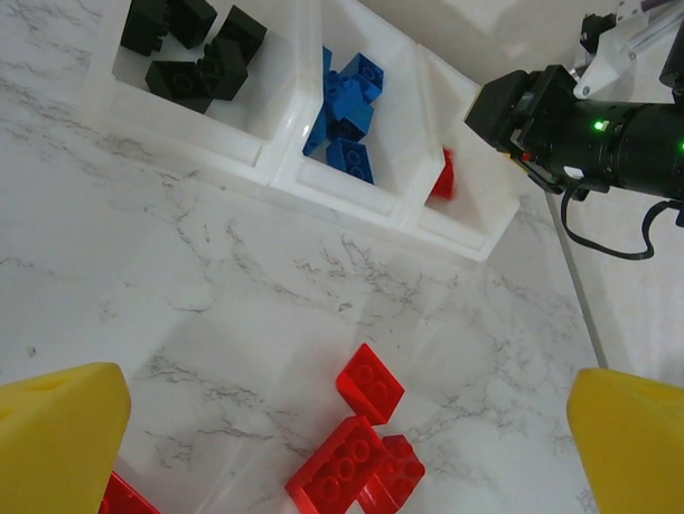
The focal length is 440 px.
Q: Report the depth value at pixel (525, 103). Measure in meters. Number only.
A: 0.32
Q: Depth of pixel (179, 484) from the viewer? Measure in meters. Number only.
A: 0.23
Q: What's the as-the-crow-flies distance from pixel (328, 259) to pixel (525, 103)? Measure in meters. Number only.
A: 0.19
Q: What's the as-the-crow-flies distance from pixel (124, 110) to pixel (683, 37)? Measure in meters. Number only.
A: 0.32
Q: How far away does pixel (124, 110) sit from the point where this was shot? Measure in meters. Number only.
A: 0.25
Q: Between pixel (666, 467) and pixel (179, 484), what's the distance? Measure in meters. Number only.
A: 0.23
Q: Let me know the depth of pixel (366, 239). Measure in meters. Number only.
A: 0.39
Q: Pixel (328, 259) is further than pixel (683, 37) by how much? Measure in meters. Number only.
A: 0.10
